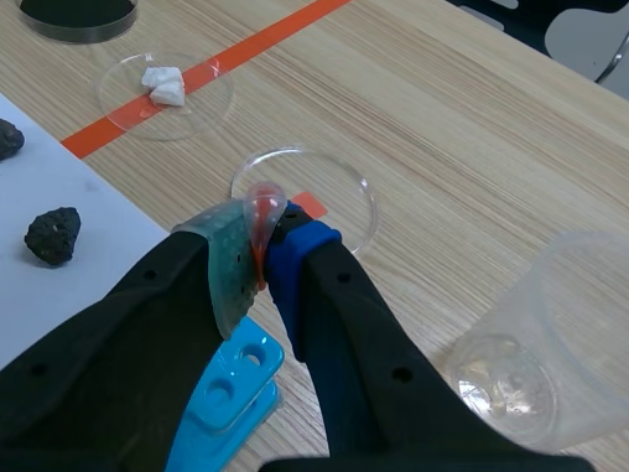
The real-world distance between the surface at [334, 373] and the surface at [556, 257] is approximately 0.162 m.
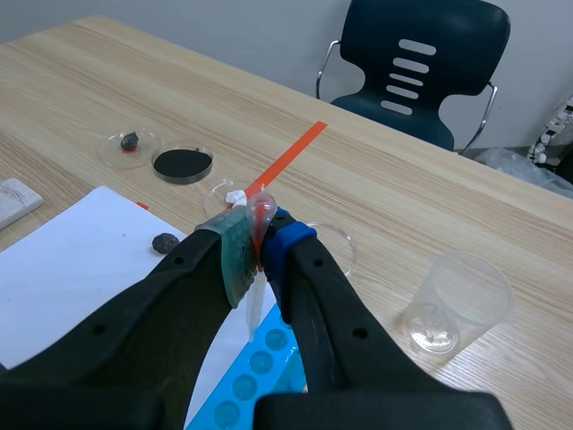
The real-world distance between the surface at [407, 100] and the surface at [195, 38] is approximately 0.759 m.
